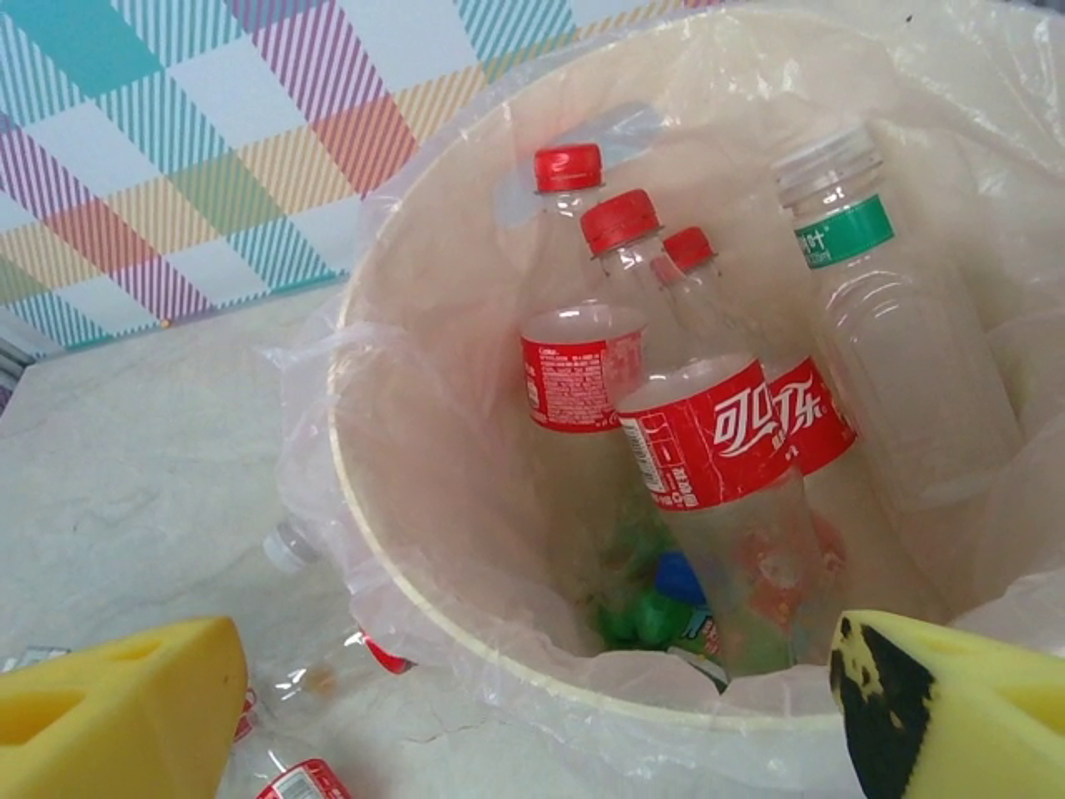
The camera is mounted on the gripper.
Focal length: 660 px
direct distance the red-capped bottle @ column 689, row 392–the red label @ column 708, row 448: 2.3 centimeters
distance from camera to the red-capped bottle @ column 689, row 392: 25.3 centimeters
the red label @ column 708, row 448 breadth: 5.8 centimeters
